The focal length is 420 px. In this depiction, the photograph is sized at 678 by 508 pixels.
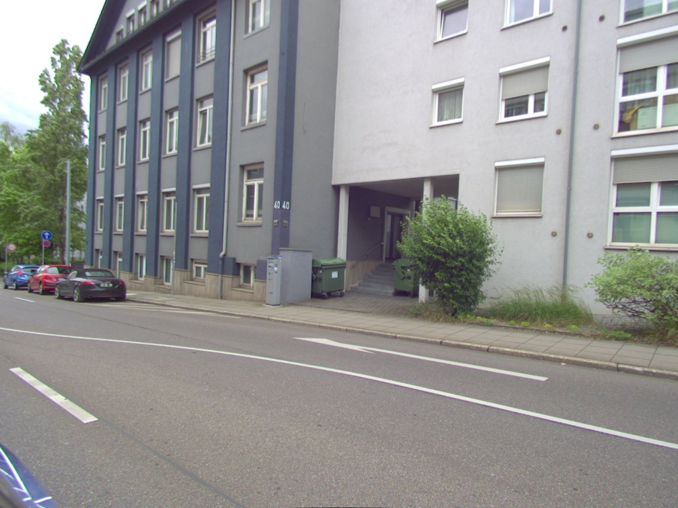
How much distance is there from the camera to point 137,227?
23419 mm

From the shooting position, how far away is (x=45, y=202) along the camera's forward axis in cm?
3688

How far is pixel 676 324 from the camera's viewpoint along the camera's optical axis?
780 cm

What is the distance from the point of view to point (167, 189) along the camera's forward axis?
21040mm

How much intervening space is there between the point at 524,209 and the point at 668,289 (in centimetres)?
464

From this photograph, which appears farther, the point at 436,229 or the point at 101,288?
the point at 101,288

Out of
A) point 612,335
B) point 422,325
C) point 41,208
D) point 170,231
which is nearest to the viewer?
point 612,335

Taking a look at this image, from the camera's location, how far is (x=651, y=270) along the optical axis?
7.93 m

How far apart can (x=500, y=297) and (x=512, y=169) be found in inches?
156

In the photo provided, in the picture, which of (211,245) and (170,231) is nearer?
(211,245)

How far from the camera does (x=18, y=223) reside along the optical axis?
132 ft

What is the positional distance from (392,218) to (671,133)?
12.2 metres

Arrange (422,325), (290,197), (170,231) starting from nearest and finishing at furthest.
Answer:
(422,325) < (290,197) < (170,231)

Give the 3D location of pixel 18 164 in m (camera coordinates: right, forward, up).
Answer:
(-31.20, 41.51, 8.53)

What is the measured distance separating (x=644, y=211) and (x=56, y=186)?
4234cm

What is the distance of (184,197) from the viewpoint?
19564mm

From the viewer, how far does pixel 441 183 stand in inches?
648

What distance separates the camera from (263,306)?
14381mm

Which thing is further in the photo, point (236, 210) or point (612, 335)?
point (236, 210)

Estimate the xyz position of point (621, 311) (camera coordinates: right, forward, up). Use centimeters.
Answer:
(700, 1037, -138)

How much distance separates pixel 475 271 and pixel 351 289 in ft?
26.6

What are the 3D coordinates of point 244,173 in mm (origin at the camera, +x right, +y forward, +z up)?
(-3813, 17133, 3154)

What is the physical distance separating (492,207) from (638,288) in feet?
16.9
